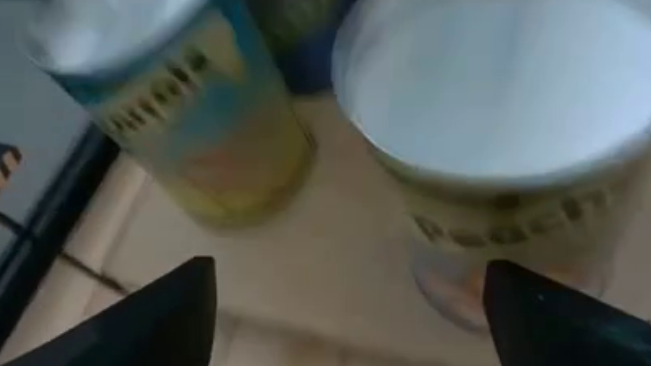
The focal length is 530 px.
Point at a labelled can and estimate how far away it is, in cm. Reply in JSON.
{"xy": [145, 43], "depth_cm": 14.0}
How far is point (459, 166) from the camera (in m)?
0.10
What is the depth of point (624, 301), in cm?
16.1
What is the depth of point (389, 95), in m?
0.11
